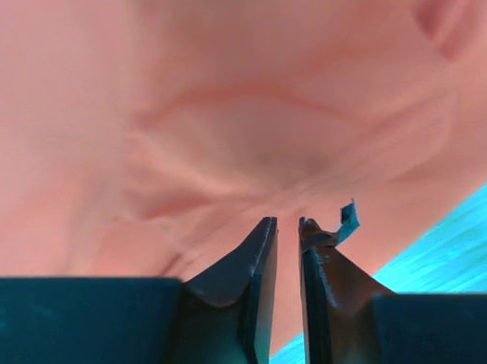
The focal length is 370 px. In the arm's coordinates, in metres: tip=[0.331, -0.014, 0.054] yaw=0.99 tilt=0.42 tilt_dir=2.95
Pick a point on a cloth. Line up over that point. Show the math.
Cloth: pixel (179, 100)
Going straight down, the gripper lands at: (302, 180)
Offset right in the image ≈ -0.058 m
Offset up in the image ≈ 0.039 m
Image right, in the arm's axes = (cos(yaw), sin(yaw)) = (cos(0.99), sin(0.99)) = (0.549, 0.836)
Image up, in the arm's axes = (-sin(yaw), cos(yaw)) = (-0.836, 0.549)
Move = offset right × image right + offset up × image up = -0.058 × (0.549, 0.836) + 0.039 × (-0.836, 0.549) = (-0.064, -0.027) m
New position = tip + move = (0.331, -0.014) + (-0.064, -0.027) = (0.267, -0.041) m
Distance to move = √((-0.064)² + (-0.027)²) = 0.069 m
Already lined up (within 0.02 m)? 0.069 ≥ 0.02, so no
